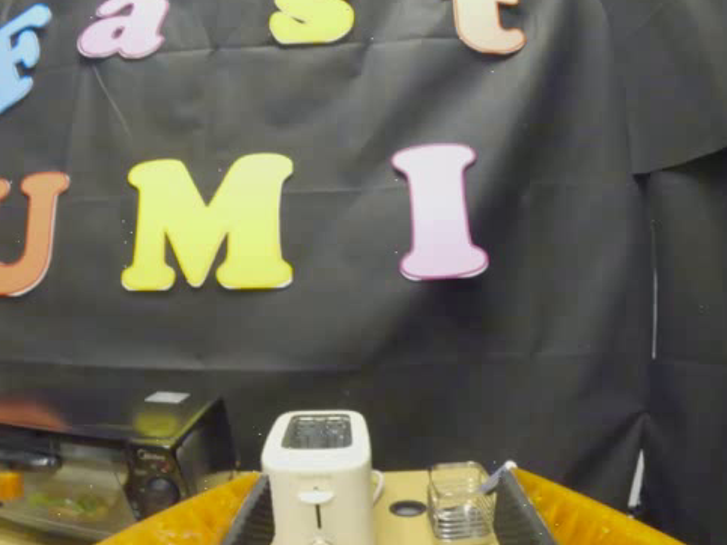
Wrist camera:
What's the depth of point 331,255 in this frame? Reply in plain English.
Point 331,255 lies at roughly 91.3 centimeters from the camera.
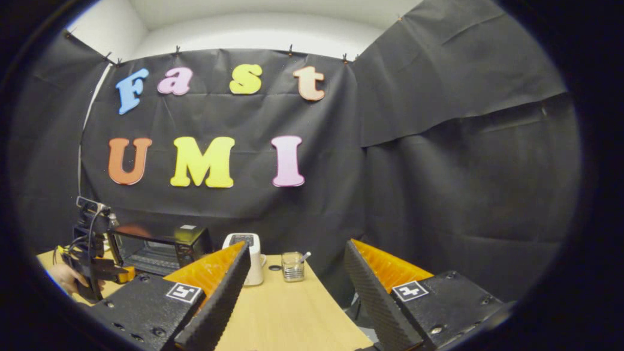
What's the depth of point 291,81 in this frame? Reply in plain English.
Point 291,81 lies at roughly 102.4 centimeters from the camera.
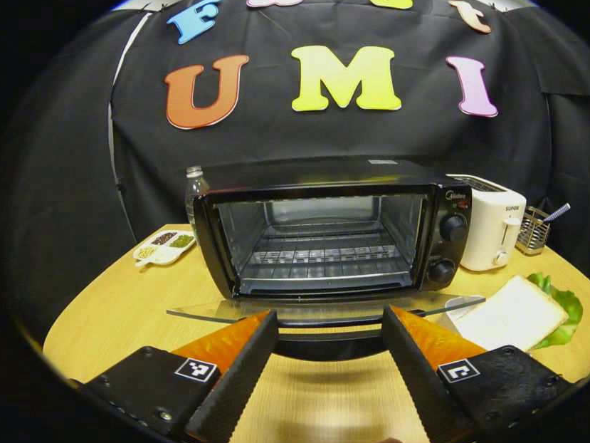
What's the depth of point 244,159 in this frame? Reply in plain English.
Point 244,159 lies at roughly 65.2 centimeters from the camera.
